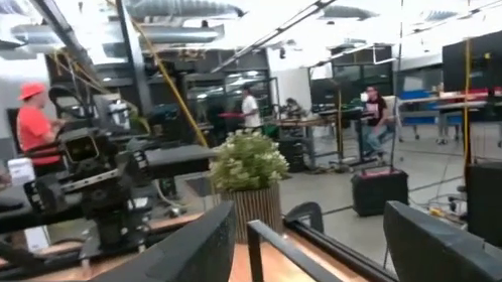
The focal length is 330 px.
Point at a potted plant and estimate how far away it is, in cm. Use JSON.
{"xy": [249, 165], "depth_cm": 66.0}
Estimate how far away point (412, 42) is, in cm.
529.1
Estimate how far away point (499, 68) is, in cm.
236.1
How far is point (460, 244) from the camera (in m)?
0.073
